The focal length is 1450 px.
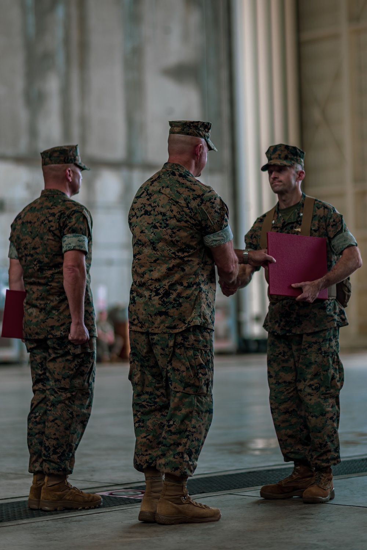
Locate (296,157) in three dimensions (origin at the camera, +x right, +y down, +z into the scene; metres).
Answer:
(0.68, -0.71, 8.68)

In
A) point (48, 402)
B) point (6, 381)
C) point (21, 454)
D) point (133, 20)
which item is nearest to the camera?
point (48, 402)

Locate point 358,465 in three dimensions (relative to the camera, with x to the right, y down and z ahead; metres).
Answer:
(1.21, 1.32, 9.99)

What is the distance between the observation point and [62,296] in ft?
26.7

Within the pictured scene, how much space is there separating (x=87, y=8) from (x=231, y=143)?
961 centimetres

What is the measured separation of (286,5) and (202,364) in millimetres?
50354

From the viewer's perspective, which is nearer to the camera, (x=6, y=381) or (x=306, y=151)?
(x=6, y=381)

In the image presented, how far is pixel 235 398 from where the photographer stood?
20.2 m

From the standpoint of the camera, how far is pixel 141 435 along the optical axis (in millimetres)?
7159

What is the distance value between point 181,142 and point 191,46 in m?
43.4

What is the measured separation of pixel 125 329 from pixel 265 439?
29.2 meters

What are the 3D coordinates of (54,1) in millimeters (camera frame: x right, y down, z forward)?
(-3968, -8415, 44501)

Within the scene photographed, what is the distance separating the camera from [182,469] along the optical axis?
6902 mm

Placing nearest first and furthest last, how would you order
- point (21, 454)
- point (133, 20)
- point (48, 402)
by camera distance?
point (48, 402), point (21, 454), point (133, 20)

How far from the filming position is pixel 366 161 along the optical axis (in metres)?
55.8

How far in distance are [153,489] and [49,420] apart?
980mm

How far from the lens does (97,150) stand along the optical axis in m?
46.0

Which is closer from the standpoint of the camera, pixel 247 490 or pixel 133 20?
pixel 247 490

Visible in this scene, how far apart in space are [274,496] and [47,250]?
1.88 metres

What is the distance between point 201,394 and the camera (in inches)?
277

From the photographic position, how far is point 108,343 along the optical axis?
133 feet

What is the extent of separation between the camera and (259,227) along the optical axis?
29.2 feet

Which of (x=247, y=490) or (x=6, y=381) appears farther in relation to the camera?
(x=6, y=381)
